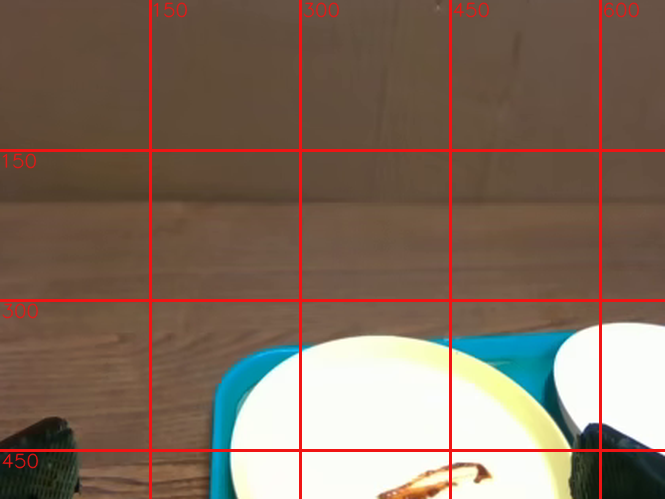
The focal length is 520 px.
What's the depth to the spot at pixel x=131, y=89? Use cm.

~53.2cm.

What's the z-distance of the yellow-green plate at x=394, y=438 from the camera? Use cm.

~30.1cm.

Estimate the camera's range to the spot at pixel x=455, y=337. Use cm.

~38.0cm.

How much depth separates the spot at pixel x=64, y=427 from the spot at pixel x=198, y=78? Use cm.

~44.5cm.

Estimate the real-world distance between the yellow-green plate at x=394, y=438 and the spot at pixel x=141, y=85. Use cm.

~43.2cm.

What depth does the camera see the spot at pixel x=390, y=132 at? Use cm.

~59.3cm.

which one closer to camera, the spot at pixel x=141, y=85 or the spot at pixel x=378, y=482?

The spot at pixel x=378, y=482.

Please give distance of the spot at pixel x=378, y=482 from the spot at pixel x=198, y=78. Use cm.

~43.2cm.

